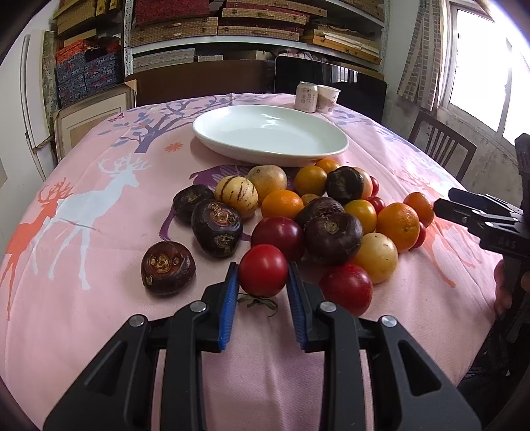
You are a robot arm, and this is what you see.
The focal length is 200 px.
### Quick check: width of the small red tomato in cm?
2.7

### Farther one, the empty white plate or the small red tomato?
empty white plate

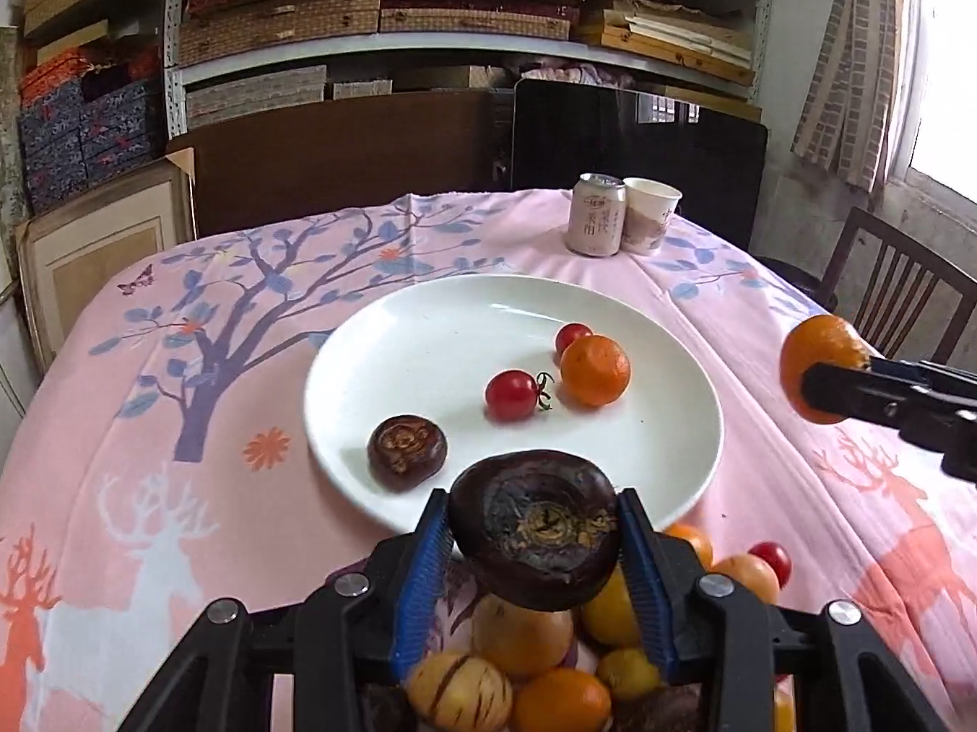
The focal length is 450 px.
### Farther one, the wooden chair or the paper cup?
wooden chair

